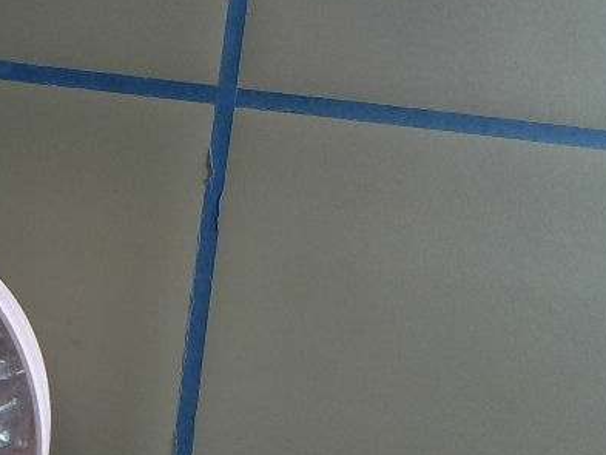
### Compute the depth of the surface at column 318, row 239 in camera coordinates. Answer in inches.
15.1 in

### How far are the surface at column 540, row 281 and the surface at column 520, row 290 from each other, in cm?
1.2 cm

